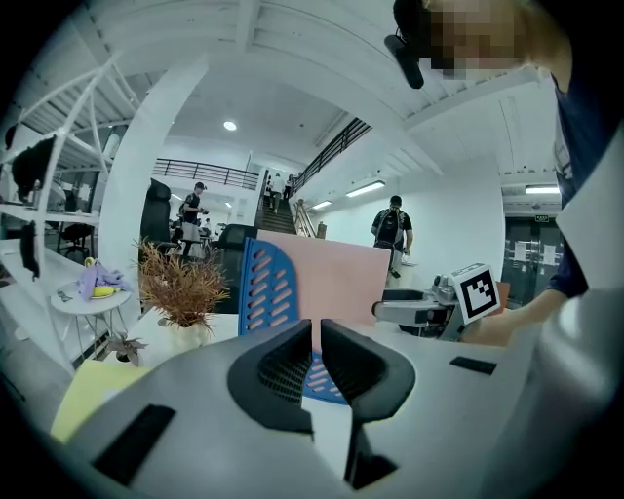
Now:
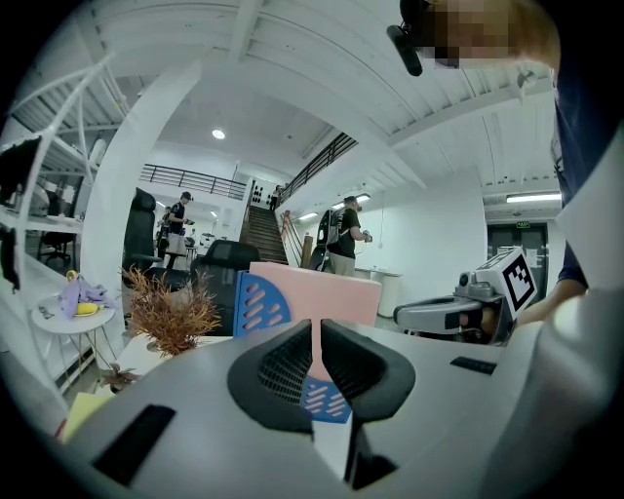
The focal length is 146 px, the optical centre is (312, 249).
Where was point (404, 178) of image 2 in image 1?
[420, 165]
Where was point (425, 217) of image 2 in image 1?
[442, 206]
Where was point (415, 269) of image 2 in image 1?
[431, 259]
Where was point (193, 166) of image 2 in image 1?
[206, 158]
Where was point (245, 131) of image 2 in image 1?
[256, 121]
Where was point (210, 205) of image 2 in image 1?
[224, 196]
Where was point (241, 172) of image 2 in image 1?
[254, 163]
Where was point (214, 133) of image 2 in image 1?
[225, 124]
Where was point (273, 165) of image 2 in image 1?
[286, 154]
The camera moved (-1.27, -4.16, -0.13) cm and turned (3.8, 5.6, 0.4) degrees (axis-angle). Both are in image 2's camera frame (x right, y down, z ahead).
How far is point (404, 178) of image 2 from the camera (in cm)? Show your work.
Same point in image 1: (420, 165)
Lens distortion: too large to triangulate
Depth ≈ 237.8 cm
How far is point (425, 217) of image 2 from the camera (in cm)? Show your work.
Same point in image 1: (442, 206)
Lens distortion: too large to triangulate
Depth ≈ 216.3 cm
